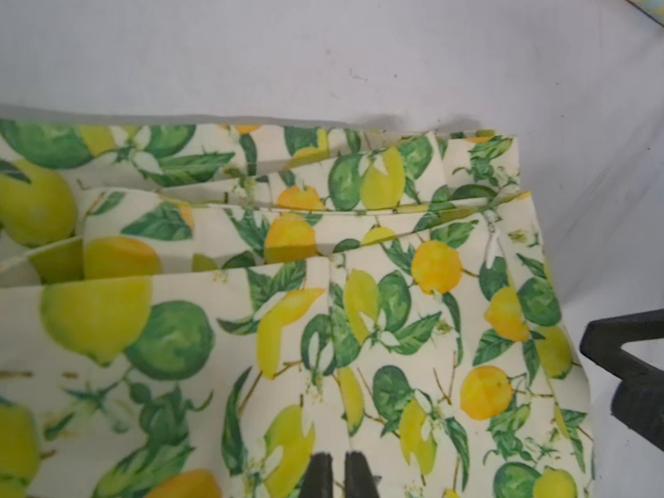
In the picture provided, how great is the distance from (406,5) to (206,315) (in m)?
0.172

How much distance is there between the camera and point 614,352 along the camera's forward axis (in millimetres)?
188

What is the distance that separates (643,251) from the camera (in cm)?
34.1

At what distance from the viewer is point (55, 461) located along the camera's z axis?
94mm

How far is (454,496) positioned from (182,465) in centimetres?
11.4

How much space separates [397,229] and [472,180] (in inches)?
2.31

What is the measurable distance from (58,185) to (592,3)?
1.253 ft

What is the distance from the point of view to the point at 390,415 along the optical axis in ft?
0.528

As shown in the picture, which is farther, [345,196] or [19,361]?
[345,196]

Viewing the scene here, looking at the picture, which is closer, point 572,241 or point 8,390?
point 8,390

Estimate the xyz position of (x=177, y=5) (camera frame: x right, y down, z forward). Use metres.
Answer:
(-0.053, -0.078, 0.139)

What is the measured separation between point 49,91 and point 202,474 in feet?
0.359

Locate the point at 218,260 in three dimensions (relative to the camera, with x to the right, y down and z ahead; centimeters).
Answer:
(-3.4, 0.3, 12.3)

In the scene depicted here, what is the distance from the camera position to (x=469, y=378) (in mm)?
182

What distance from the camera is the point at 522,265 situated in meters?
0.207

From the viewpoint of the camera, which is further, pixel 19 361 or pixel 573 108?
pixel 573 108

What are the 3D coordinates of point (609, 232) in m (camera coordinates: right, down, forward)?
(0.206, -0.012, 0.308)

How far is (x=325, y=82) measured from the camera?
171 millimetres

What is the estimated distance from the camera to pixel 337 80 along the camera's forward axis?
175mm

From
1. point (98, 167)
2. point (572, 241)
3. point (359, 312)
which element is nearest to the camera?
point (98, 167)

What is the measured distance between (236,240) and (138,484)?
6.5cm

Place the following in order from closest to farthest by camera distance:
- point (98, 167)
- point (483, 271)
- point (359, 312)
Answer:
1. point (98, 167)
2. point (359, 312)
3. point (483, 271)

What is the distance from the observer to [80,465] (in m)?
0.096
